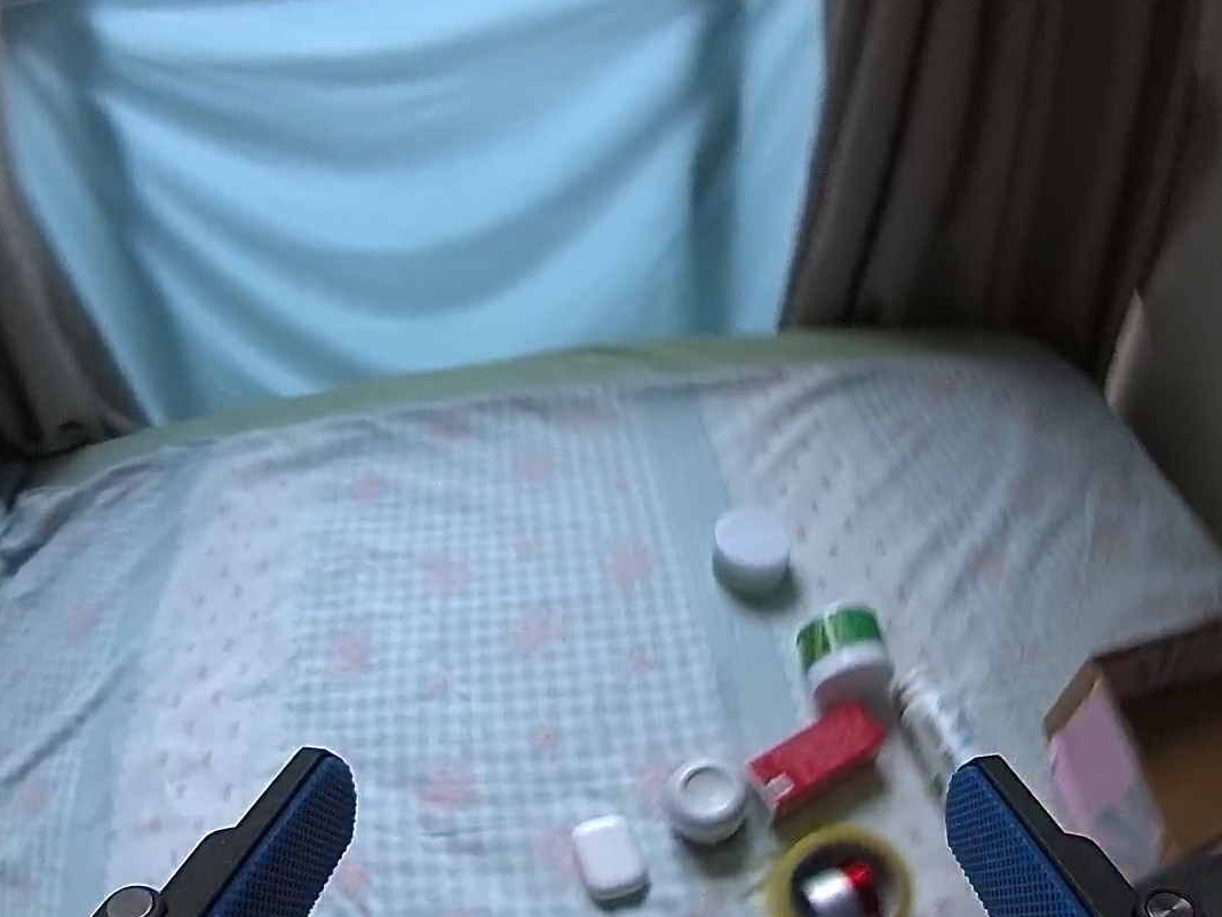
> Would shoving the open cardboard box at <1206, 752> rightward bring it closer to the middle of the picture?
1: yes
2: no
2
> With y pointing up, when moving the mouse from the yellow tape roll to the white round jar at <750, 551>, is the vertical offset positive or negative?
1: negative
2: positive
2
> If you read the image row by row starting at the top edge, which of the yellow tape roll or the white round jar at <750, 551> comes up first?
1: the white round jar
2: the yellow tape roll
1
